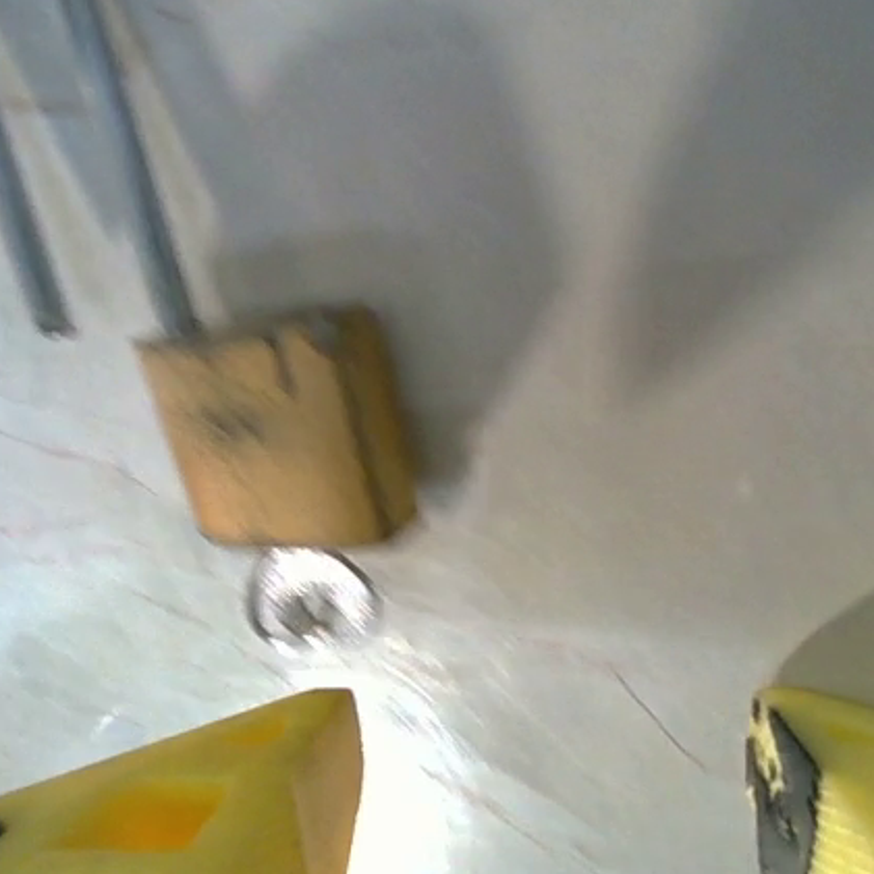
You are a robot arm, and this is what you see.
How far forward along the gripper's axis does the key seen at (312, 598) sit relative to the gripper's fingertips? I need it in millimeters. 25 mm along the approach axis.
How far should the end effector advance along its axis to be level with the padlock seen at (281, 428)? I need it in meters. It's 0.010 m.
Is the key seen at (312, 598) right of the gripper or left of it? That's left.
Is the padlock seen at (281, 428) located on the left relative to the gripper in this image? yep
